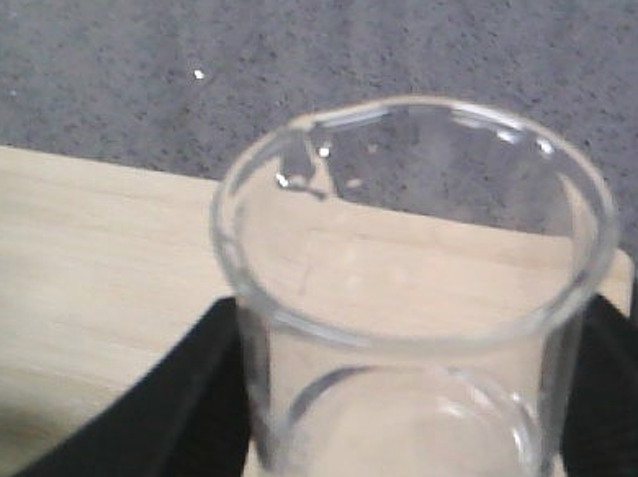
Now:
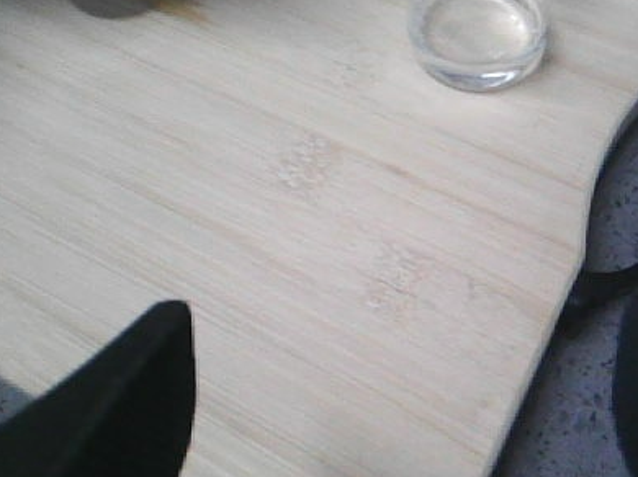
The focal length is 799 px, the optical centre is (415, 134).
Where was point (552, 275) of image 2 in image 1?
out of view
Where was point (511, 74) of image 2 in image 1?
out of view
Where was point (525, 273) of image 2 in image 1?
out of view
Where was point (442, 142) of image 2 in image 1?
out of view
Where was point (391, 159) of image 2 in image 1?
out of view
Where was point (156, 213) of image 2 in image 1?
out of view
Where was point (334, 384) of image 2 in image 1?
out of view
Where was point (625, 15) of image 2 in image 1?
hidden
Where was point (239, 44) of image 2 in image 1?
out of view
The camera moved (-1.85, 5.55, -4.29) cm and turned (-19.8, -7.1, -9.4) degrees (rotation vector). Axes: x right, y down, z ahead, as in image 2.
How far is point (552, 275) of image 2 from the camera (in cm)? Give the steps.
Match in image 1: out of view, so can't triangulate
Estimated depth ~ 21.6 cm
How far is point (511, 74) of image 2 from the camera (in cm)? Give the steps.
Match in image 1: out of view, so can't triangulate
Estimated depth ~ 25.3 cm
